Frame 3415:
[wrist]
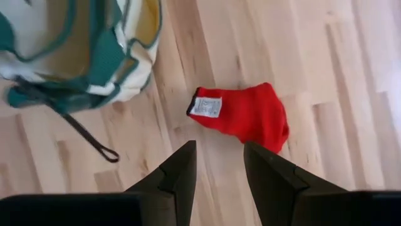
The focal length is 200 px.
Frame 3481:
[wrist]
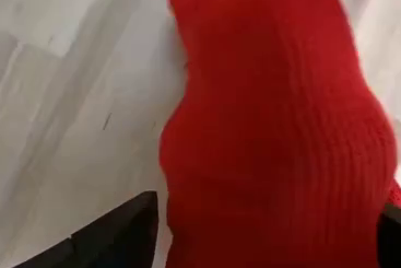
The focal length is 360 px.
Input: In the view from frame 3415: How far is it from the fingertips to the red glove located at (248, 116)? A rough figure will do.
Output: 15 centimeters.
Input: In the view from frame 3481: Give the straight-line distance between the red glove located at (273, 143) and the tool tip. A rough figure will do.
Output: 3 centimeters.
